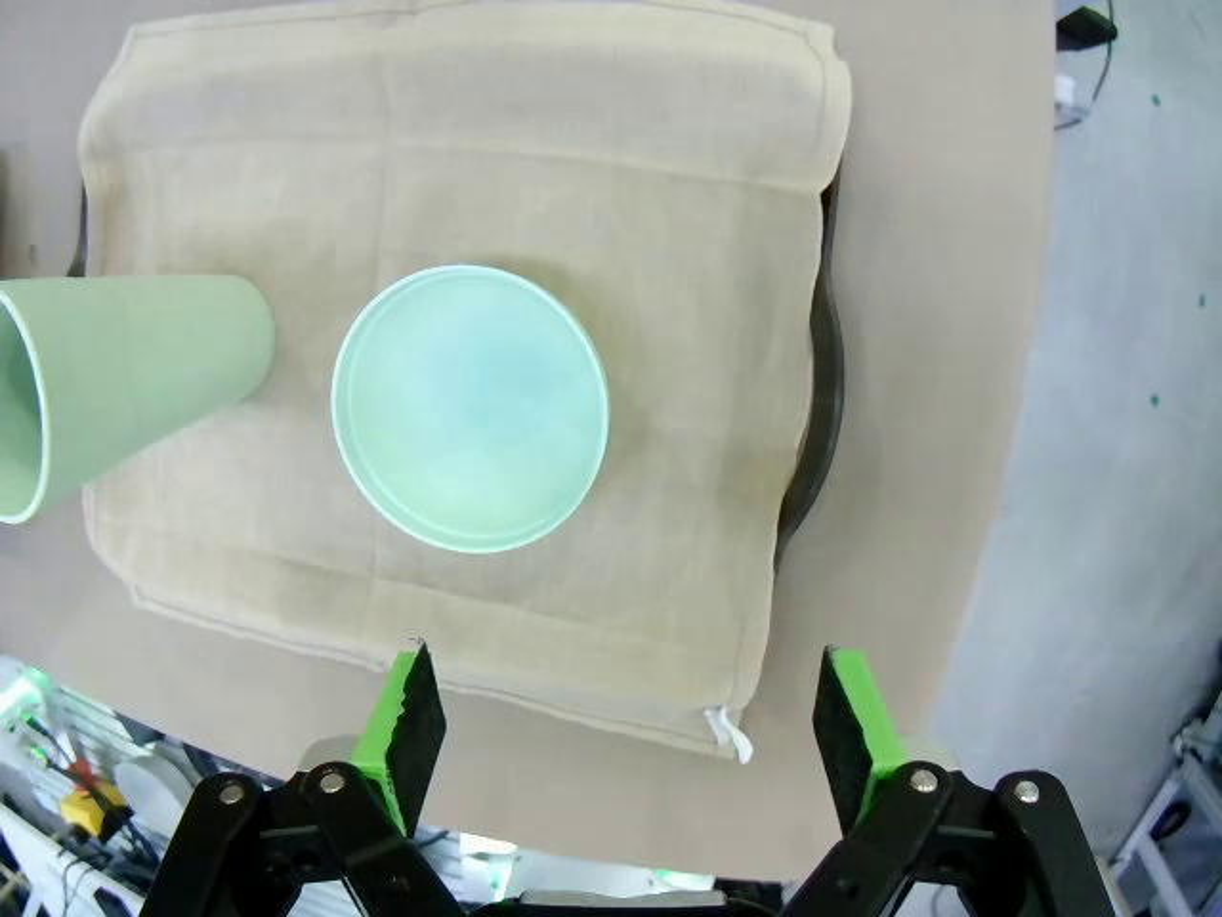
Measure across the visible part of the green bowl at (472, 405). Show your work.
Real size ≈ 11.4 cm
Edges: (469, 266), (469, 553)
Size in the image = 553 − 266 = 287 px
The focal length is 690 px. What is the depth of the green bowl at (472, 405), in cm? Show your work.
Depth = focal length × real size ÷ size in the image = 690 × 11.4 ÷ 287 = 27.4 cm
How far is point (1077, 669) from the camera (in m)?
1.277
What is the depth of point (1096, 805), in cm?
137.8
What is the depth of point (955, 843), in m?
0.086
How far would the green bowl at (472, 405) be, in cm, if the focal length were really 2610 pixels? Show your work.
Depth = focal length × real size ÷ size in the image = 2610 × 11.4 ÷ 287 = 103.7 cm
